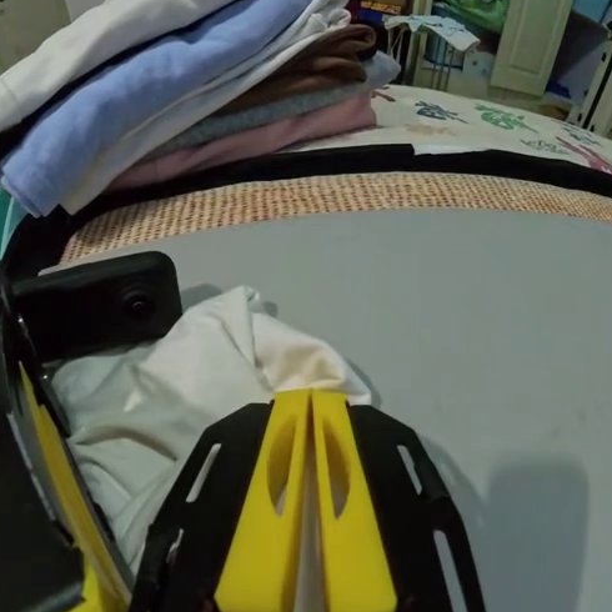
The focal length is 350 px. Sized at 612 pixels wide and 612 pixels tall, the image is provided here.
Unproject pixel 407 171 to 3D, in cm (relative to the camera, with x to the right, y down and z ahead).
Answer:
(18.3, -25.3, 62.8)

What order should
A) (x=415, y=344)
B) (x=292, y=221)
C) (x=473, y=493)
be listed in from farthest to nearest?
(x=292, y=221)
(x=415, y=344)
(x=473, y=493)

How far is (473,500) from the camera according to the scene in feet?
0.780

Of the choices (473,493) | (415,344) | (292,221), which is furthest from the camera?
(292,221)

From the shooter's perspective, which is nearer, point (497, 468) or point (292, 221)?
point (497, 468)

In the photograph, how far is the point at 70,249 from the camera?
1.633 ft

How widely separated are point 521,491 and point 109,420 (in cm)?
36.2

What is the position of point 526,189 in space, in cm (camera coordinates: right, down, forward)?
(40.5, -24.2, 58.7)

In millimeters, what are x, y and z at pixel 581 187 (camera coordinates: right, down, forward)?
(611, -311, 656)

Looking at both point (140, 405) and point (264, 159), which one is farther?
point (264, 159)

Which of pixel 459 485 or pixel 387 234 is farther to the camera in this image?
pixel 387 234

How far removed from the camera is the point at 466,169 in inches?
25.29

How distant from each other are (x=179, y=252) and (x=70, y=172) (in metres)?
0.195

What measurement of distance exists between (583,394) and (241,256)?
429 millimetres

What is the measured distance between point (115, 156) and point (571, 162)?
2.991 feet

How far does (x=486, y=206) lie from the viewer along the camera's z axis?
1.739 feet

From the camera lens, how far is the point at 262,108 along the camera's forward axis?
604 millimetres

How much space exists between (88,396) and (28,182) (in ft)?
0.994

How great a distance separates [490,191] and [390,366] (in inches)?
16.76

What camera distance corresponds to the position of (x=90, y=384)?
30.2 cm

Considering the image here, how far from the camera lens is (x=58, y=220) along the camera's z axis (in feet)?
1.707

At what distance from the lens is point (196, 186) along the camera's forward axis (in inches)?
22.98

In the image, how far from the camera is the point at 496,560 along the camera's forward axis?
202 mm
